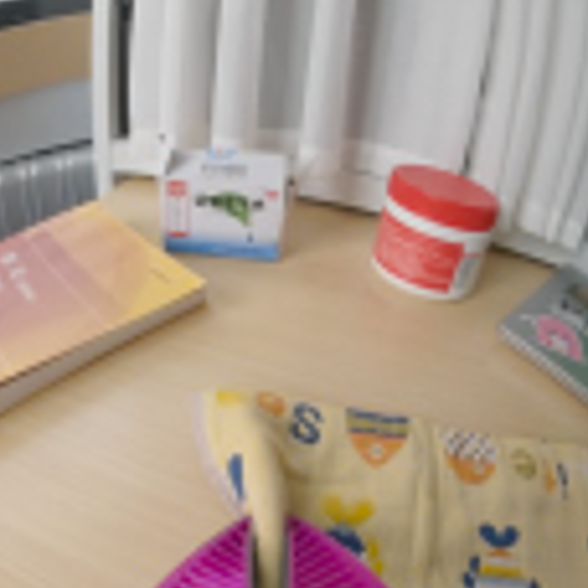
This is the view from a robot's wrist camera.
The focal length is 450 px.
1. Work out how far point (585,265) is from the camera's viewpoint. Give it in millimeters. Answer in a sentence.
The range from the camera to point (585,265) is 438 mm.
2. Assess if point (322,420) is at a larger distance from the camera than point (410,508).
yes
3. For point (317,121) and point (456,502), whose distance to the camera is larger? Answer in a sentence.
Of point (317,121) and point (456,502), the one farther from the camera is point (317,121).
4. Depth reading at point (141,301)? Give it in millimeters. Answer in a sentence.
Seen from the camera, point (141,301) lies at a depth of 281 mm.
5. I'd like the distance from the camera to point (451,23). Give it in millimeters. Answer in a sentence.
Point (451,23) lies at roughly 348 mm from the camera.
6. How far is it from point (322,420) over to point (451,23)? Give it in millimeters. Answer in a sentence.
The straight-line distance between point (322,420) and point (451,23) is 371 mm.
